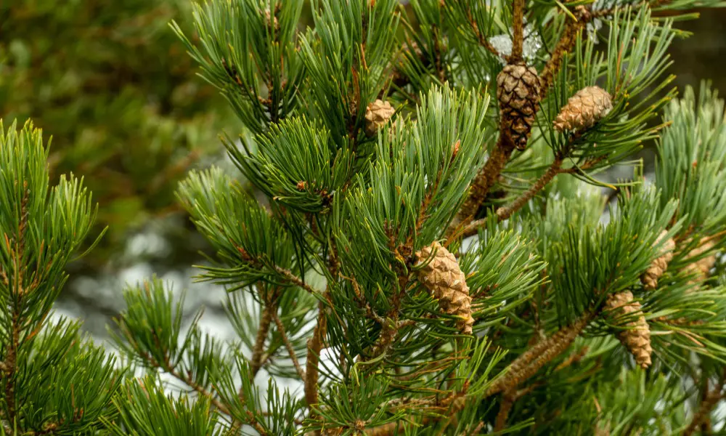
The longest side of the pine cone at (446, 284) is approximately 4.7cm.
